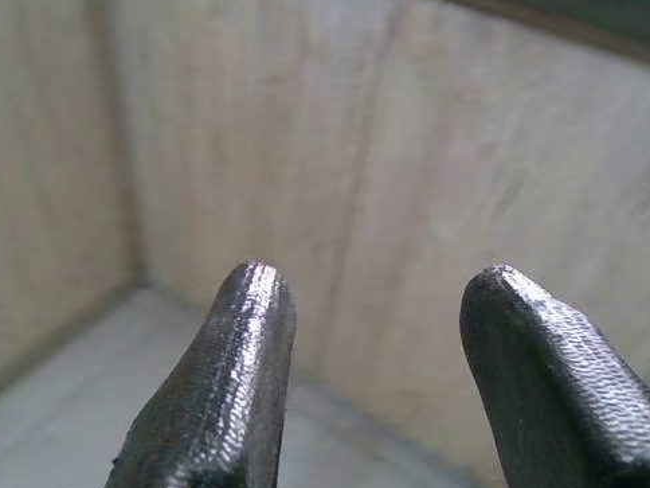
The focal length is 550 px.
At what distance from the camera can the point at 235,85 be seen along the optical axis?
699 mm

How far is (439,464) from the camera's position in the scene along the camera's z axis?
2.921ft

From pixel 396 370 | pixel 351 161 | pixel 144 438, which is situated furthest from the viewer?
pixel 396 370

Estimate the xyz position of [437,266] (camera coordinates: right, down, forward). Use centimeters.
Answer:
(13.8, 2.8, 67.4)

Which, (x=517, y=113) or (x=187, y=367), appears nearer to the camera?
(x=187, y=367)

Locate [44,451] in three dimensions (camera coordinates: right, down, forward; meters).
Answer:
(-0.426, 0.315, 0.839)

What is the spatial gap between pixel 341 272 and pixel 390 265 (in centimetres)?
8.6

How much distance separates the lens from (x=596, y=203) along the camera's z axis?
0.52 meters

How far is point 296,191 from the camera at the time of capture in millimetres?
739

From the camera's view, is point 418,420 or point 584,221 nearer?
point 584,221

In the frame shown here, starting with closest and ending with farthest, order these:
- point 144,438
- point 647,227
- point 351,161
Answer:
point 144,438, point 647,227, point 351,161

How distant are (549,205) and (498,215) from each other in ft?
0.18

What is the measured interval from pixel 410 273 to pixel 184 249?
431mm

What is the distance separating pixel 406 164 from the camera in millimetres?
617

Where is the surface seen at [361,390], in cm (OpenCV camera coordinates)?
(6.2, 24.1, 90.5)

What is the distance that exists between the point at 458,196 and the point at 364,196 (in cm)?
12.3

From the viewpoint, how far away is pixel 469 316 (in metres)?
0.10

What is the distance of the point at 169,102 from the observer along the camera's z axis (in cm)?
79.4

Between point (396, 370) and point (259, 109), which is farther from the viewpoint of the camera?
point (396, 370)

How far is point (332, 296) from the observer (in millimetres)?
816

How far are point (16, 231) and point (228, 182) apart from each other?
32.4 cm

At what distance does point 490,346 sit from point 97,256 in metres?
0.97

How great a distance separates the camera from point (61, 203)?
0.85 metres
